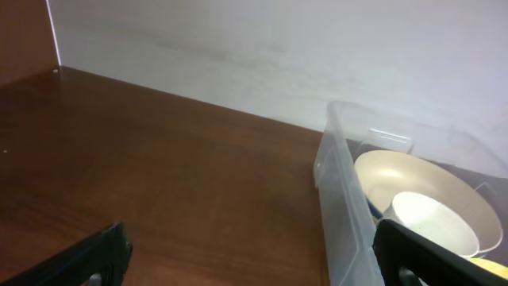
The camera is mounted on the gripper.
- Give me the side offset to the container near (366, 128), measured from the fingertips. Use inches. Return JSON. Positive means right.
- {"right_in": 8.1}
- I'd like the distance from the camera to the container near (366, 128). Use inches. Return JSON.
- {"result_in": 18.8}
